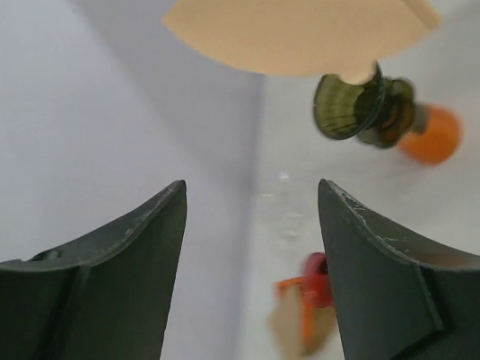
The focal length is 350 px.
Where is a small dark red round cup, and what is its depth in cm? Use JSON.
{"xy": [318, 293], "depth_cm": 49.7}
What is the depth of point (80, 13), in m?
0.714
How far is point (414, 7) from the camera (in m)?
0.175
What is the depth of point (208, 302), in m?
0.789
